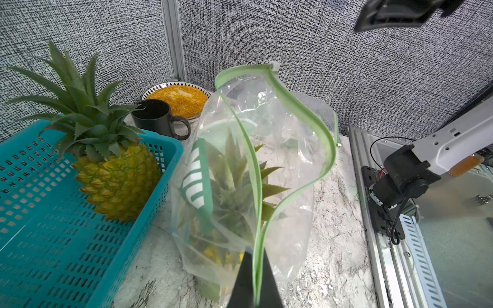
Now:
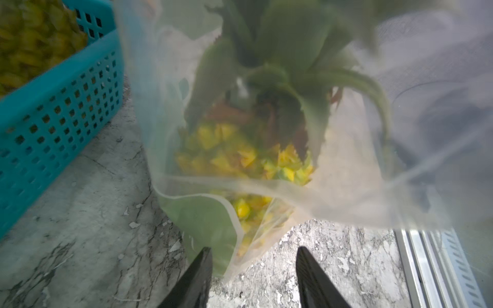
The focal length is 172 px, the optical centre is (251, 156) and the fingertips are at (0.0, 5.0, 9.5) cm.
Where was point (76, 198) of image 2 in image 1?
[152, 253]
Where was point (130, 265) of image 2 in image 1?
[185, 293]
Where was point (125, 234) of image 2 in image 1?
[180, 274]
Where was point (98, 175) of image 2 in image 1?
[162, 236]
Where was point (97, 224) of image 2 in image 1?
[165, 269]
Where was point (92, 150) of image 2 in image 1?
[157, 220]
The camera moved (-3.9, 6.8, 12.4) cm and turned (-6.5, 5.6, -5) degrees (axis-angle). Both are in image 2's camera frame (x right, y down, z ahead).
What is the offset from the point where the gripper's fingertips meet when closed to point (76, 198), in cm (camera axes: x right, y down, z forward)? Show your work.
Same point in image 1: (152, 253)
Lens distortion: small
Without the rotation = (152, 253) rotated by (6.5, -5.6, 5) degrees = (127, 224)
Disparity in x = 127 - 76 = 51 px
Pixels from centre = 127 - 251 = -124 px
Depth = (focal length * move right - pixels from centre * move ahead) / disparity = (172 * (-3.9) - (-124) * 12.4) / 51 = (-670.8 - (-1537.6)) / 51 = 866.8 / 51 = 17.0 cm
Right of the camera: about -17.5 cm
Down from the camera: about 3.8 cm
From the fingertips = (right, down, depth) - fingertips = (-17.5, 3.8, 17.0) - (0.0, 5.0, 9.5) = (-17.5, -1.2, 7.5) cm
Would the fingertips close on that exact spot? no
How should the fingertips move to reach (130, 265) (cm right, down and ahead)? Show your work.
Same point in image 1: (185, 293)
Lens distortion: small
Without the rotation = (185, 293) rotated by (6.5, -5.6, 5) degrees = (160, 262)
Disparity in x = 160 - 130 = 30 px
Pixels from centre = 160 - 251 = -91 px
Depth = (focal length * move right - pixels from centre * move ahead) / disparity = (172 * (-3.9) - (-91) * 12.4) / 30 = (-670.8 - (-1128.4)) / 30 = 457.6 / 30 = 15.3 cm
Right of the camera: about -10.9 cm
Down from the camera: about 9.1 cm
From the fingertips = (right, down, depth) - fingertips = (-10.9, 9.1, 15.3) - (0.0, 5.0, 9.5) = (-10.9, 4.1, 5.8) cm
Would the fingertips close on that exact spot? no
